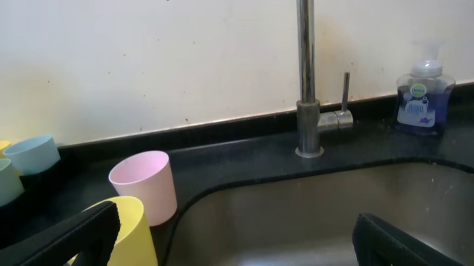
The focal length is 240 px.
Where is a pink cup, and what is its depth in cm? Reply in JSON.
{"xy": [142, 165], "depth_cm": 34.7}
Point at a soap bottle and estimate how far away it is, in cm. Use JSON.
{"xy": [425, 86], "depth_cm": 39.4}
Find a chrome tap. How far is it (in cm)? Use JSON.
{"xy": [315, 122], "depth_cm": 39.2}
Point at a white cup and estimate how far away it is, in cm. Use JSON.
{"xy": [12, 189], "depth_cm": 38.9}
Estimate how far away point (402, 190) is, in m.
0.389
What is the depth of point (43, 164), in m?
0.454
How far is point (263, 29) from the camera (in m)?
0.434
